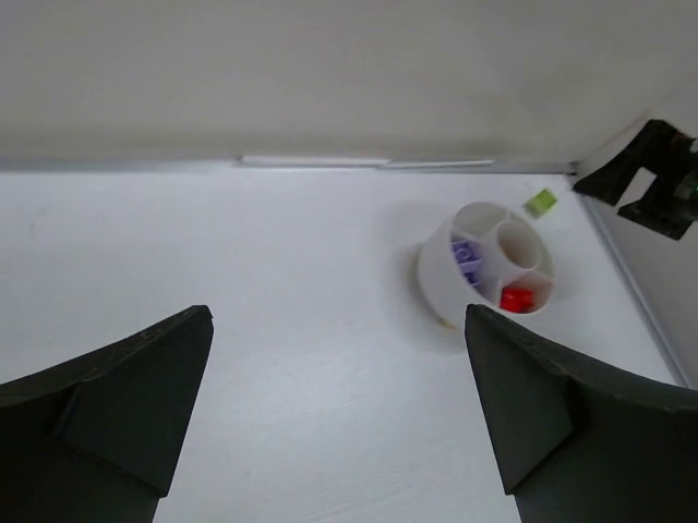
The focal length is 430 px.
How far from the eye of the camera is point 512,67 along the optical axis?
53.8 cm

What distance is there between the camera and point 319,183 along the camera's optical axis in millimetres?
564

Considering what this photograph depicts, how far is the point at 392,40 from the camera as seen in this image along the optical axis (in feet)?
1.468

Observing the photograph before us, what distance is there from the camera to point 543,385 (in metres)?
0.089

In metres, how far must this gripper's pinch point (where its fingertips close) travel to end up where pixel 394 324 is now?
0.369

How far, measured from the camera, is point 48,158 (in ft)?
1.491

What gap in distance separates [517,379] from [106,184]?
0.482m

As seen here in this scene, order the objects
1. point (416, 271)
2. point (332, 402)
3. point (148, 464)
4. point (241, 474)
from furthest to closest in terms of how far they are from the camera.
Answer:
point (416, 271)
point (332, 402)
point (241, 474)
point (148, 464)

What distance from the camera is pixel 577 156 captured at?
816 millimetres

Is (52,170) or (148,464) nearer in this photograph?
(148,464)

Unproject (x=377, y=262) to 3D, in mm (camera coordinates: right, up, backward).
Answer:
(33, 7, -542)

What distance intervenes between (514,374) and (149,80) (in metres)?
0.437

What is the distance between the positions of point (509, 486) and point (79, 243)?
44.6cm

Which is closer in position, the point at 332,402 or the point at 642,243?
the point at 332,402

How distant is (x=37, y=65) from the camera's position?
0.366m

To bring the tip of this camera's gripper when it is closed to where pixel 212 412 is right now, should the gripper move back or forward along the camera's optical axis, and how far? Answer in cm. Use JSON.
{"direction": "forward", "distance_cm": 24.7}

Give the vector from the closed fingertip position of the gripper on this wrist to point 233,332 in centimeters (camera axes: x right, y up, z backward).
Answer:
(-11.5, -5.0, -28.7)

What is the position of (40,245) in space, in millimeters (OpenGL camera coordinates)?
(-299, 21, -405)

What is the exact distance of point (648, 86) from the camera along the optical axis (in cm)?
66.2

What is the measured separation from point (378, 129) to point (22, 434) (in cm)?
56.3

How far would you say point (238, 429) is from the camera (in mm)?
398

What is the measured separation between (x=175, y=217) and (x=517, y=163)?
1.914ft

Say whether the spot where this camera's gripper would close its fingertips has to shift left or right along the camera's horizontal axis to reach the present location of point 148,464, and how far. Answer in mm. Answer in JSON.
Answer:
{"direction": "left", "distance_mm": 45}

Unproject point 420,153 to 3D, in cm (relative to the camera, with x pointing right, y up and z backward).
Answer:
(10.5, 17.7, -65.7)

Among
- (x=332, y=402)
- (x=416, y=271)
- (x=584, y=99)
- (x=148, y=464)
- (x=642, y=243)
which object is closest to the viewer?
(x=148, y=464)

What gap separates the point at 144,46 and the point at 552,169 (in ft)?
2.292

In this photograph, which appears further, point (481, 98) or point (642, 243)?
point (642, 243)
